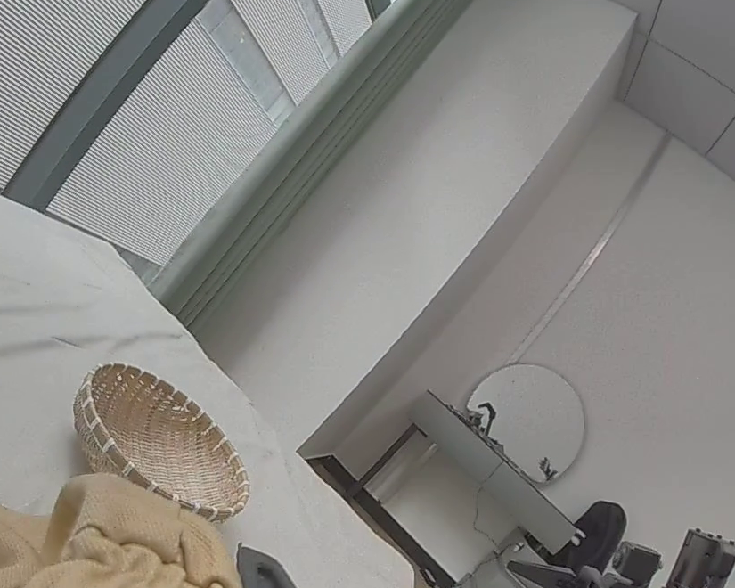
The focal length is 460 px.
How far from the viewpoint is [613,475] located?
2452mm

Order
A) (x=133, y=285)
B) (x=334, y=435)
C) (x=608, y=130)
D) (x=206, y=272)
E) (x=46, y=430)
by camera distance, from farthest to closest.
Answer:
(x=608, y=130)
(x=334, y=435)
(x=206, y=272)
(x=133, y=285)
(x=46, y=430)

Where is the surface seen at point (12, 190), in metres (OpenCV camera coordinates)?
(-1.077, -0.351, 1.139)

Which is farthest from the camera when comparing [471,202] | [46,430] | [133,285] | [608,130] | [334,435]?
[608,130]

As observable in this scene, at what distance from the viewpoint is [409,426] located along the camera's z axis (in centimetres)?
239.5

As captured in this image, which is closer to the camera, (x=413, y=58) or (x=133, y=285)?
(x=133, y=285)

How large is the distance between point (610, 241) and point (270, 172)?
2.010 metres

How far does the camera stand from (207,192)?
5.906 ft

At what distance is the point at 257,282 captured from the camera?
7.139 ft

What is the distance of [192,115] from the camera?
4.976 feet

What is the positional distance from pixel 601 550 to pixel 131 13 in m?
2.923

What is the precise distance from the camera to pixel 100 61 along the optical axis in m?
1.186

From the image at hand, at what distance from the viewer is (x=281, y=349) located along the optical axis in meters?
2.092

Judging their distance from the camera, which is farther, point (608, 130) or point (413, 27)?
point (608, 130)

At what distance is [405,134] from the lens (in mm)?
2243

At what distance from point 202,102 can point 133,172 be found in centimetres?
36.0

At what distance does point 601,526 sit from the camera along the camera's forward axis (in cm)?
215.9

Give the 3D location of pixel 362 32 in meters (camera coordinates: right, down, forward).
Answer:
(0.034, -1.205, 2.034)

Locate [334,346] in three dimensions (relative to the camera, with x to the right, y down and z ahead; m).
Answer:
(-0.141, 0.229, 2.072)

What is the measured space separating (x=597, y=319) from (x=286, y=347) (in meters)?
1.767

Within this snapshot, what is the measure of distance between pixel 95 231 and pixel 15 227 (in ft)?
1.824

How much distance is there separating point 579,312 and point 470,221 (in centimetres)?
101.5

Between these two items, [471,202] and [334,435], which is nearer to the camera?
[471,202]
